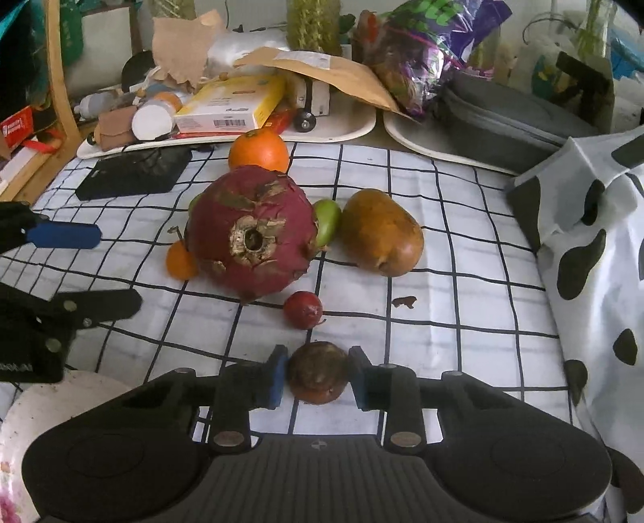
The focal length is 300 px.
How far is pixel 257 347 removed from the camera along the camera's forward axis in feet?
0.57

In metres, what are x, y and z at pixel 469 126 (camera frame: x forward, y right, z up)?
(0.228, 0.139, 0.142)

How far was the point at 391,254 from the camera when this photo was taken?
0.17 meters

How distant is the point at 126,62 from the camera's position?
54.4cm

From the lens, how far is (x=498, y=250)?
0.691 ft

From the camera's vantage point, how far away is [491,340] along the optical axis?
170 millimetres

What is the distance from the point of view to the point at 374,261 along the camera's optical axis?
17.9 cm

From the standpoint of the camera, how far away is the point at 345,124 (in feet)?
0.99

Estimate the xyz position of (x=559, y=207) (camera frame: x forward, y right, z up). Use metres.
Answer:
(0.195, 0.209, 0.063)

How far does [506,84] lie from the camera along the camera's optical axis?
13.59 inches

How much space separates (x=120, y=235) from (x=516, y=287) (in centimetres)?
33.4

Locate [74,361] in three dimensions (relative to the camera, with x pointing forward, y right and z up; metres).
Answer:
(0.163, -0.181, -0.060)

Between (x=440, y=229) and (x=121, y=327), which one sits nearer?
(x=121, y=327)

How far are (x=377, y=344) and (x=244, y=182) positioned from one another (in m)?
0.12

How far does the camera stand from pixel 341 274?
0.20m

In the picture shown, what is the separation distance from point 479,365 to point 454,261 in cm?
7.9

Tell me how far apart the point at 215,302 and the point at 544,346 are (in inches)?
9.05

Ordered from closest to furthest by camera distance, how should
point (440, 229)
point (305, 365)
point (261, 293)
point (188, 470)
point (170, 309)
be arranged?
point (188, 470) < point (305, 365) < point (261, 293) < point (170, 309) < point (440, 229)

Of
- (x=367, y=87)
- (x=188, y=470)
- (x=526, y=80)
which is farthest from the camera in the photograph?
(x=526, y=80)

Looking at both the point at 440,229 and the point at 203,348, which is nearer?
the point at 203,348

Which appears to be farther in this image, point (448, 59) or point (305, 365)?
point (448, 59)

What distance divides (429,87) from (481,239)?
17.9 centimetres

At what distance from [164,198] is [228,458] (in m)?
0.27
